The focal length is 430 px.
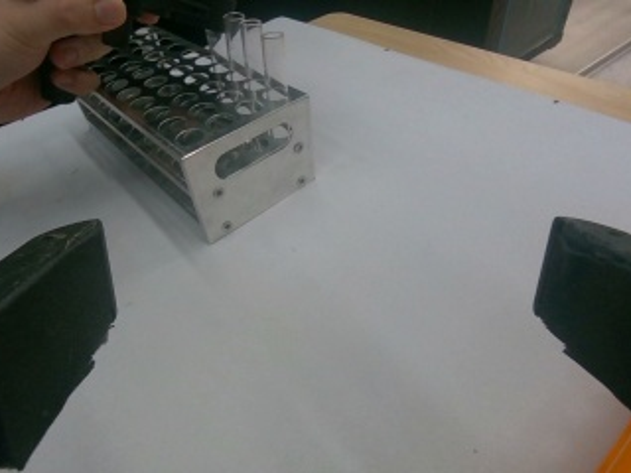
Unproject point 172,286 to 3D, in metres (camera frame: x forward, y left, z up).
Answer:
(0.276, 0.094, -0.033)

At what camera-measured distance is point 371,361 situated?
0.756ft

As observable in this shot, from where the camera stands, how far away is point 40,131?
1.421 ft

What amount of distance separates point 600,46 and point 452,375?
91.46 inches

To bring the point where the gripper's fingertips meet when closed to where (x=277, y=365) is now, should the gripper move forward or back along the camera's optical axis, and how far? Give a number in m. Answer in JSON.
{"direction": "forward", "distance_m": 0.119}

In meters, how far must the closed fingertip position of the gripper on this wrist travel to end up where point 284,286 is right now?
0.161

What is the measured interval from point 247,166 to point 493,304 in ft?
0.576

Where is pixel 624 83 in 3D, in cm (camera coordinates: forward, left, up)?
(173.7, -120.9, 60.1)

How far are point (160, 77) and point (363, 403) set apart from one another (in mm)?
278

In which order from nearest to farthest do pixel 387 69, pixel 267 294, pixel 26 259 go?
1. pixel 26 259
2. pixel 267 294
3. pixel 387 69

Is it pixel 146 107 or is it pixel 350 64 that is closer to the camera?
pixel 146 107

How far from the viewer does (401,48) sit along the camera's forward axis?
1.810 feet

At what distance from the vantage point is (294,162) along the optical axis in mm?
317

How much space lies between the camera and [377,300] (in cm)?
25.8

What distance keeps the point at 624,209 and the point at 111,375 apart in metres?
0.339

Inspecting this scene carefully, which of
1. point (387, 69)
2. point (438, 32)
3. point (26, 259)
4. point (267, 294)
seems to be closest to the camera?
point (26, 259)

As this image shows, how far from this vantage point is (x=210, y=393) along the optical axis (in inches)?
8.77

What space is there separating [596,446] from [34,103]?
15.45 inches

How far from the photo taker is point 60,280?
68mm

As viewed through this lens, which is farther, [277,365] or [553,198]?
[553,198]

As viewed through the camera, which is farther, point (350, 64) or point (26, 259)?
point (350, 64)

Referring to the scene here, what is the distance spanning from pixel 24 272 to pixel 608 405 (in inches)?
9.57

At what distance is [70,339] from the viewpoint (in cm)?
7.1

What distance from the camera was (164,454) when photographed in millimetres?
202

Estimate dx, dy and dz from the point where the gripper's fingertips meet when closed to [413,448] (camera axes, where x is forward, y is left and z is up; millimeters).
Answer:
(86, -42, -91)

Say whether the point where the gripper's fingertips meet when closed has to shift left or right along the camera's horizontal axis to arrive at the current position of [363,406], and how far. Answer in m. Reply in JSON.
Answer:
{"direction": "right", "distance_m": 0.021}

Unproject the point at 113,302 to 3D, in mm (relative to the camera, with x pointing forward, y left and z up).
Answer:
(85, 41, -13)
